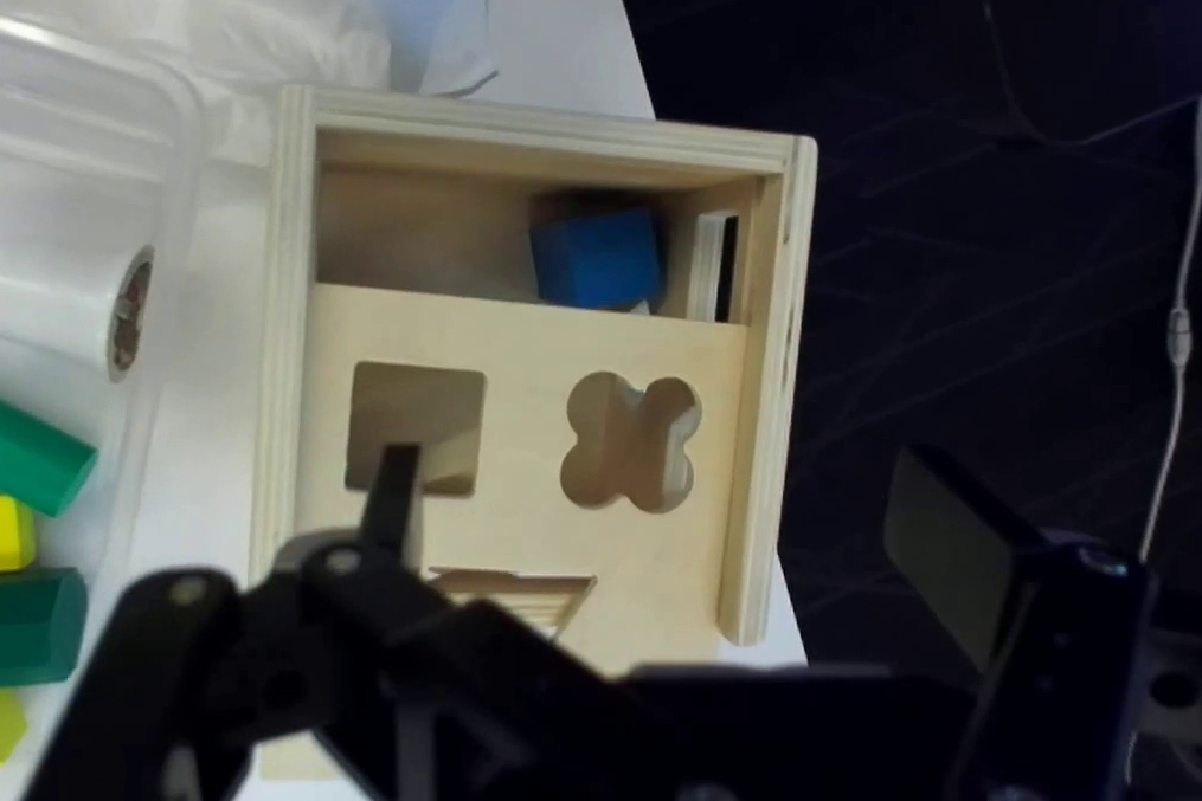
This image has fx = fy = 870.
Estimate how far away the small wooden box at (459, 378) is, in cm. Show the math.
True size ≈ 13.8 cm
Edge pixels: (263, 358), (790, 413)
Size in pixels = √((790 - 263)² + (413 - 358)²) = 530 px
Distance from the camera = focal length × true size / size in pixels = 870 × 13.8 / 530 = 22.7 cm
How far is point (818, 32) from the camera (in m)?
1.14
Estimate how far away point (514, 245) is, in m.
0.34
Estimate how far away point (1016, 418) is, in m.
1.29
